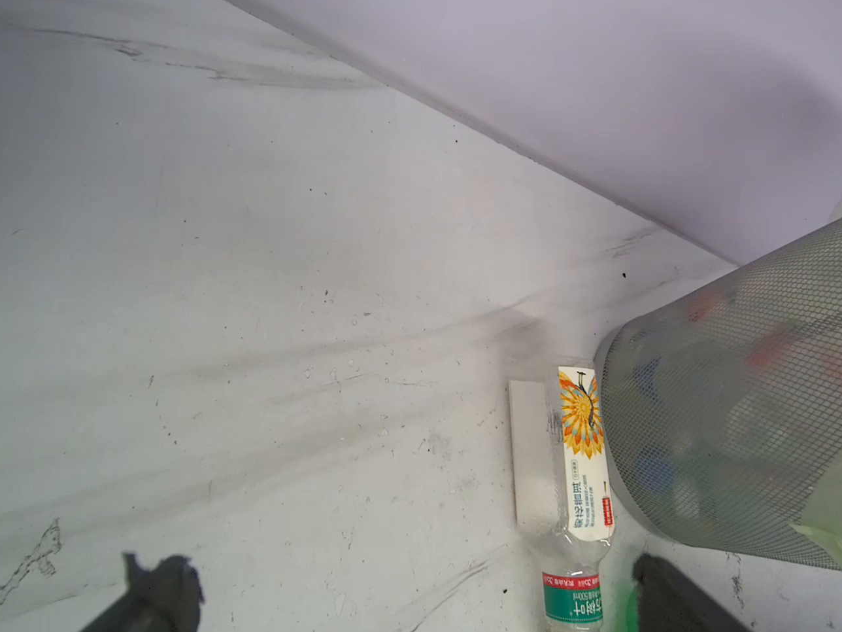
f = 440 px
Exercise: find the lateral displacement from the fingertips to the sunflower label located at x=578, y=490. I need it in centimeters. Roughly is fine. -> right 11 cm
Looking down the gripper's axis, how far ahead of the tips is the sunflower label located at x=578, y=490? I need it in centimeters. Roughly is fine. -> 17 cm
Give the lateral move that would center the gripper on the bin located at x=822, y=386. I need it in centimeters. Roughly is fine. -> right 23 cm
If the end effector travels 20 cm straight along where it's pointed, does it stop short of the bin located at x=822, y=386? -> no
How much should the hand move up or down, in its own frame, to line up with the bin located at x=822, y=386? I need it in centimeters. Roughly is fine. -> down 5 cm
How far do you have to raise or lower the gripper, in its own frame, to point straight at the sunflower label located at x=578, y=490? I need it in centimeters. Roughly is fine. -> down 15 cm
